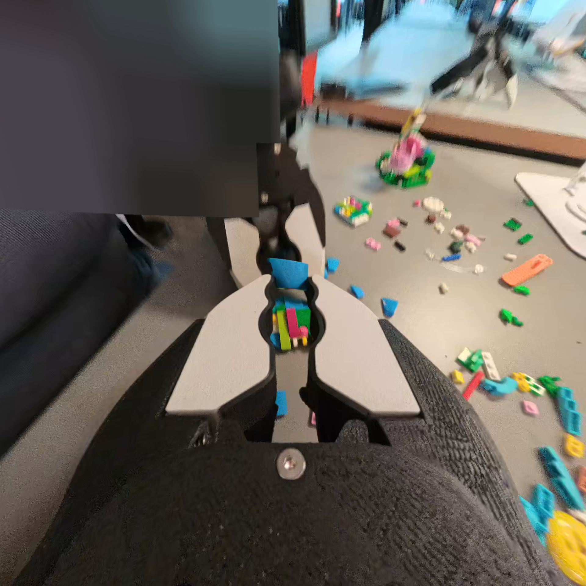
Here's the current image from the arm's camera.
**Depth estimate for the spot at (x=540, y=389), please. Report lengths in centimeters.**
19.7 centimeters.

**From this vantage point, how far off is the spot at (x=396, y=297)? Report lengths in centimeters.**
About 25.1 centimeters from the camera.

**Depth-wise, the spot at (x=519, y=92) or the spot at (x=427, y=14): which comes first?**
That would be the spot at (x=519, y=92).

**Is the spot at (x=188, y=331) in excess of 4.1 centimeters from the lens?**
yes

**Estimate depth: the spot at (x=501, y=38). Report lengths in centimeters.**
Depth: 47.6 centimeters.

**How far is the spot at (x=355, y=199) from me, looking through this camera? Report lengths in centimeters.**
34.2 centimeters from the camera.

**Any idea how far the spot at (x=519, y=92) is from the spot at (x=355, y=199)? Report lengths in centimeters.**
About 70.1 centimeters, straight-line.

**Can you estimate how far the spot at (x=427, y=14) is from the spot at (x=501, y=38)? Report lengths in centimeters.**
Straight line: 415.6 centimeters.

